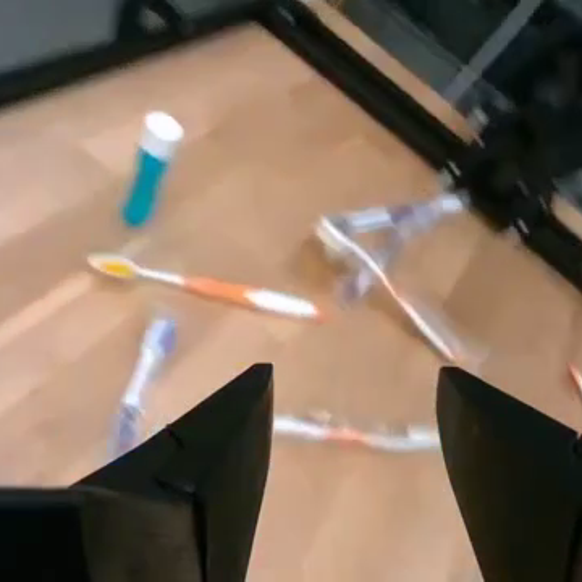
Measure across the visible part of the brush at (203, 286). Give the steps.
True span ~ 18.4 cm
Edges: (87, 259), (320, 313)
Apparent span = sqrt((320 - 87)**2 + (313 - 259)**2) = 239 px
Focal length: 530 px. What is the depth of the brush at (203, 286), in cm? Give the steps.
Depth = focal length * true span / apparent span = 530 * 18.4 / 239 = 40.8 cm
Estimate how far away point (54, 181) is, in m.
0.396
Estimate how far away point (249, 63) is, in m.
0.606
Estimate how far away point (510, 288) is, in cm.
58.9
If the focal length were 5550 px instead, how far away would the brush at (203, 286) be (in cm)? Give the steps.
Depth = focal length * true span / apparent span = 5550 * 18.4 / 239 = 427.3 cm
